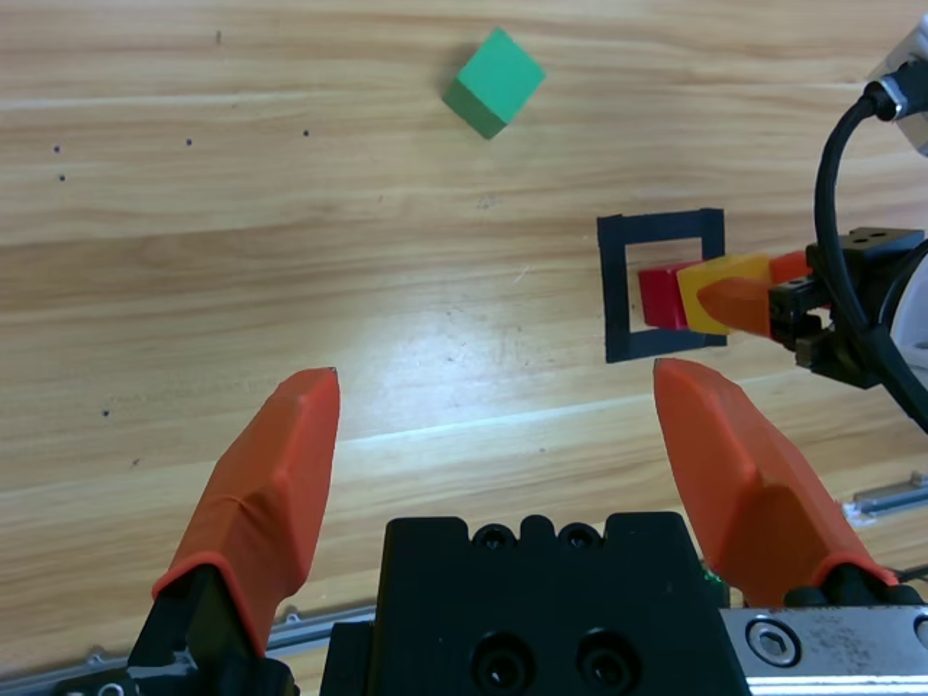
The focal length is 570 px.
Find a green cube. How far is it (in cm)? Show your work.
Location: (493, 81)
Endpoints: (464, 119), (524, 50)
Size in pixels = sqrt((524 - 464)^2 + (119 - 50)^2) = 91 px
Physical size ≈ 5.3 cm
Depth = focal length * physical size / size in pixels = 570 * 5.3 / 91 = 33.2 cm
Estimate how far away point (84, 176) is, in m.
0.32
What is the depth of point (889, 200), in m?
0.45
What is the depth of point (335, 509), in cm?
37.4
